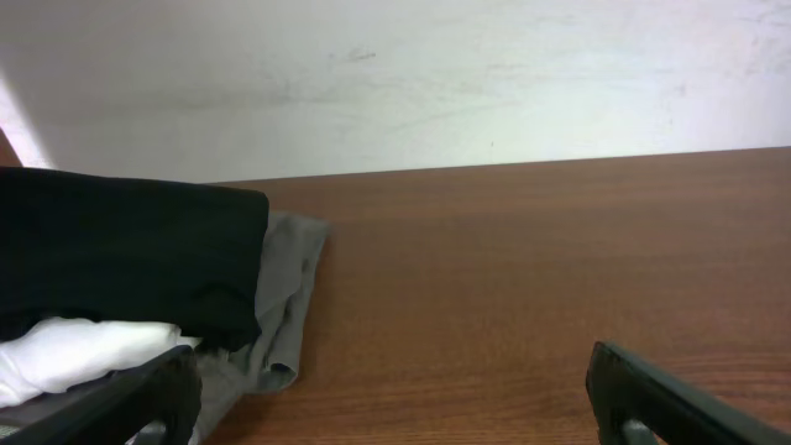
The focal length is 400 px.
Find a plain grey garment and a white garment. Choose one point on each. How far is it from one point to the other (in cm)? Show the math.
Plain grey garment: pixel (256, 371), depth ≈ 27.7 cm
White garment: pixel (69, 351), depth ≈ 23.9 cm
Offset across the image ≈ 10.3 cm
Depth offset = 27.7 - 23.9 = 3.8 cm
Distance = √(offset across the image² + depth offset²) = √(10.3² + 3.8²) = 11.0 cm
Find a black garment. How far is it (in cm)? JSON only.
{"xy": [127, 249], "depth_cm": 27.8}
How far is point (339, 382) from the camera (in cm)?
29.1
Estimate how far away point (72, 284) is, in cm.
25.0
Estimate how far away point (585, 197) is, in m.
0.51
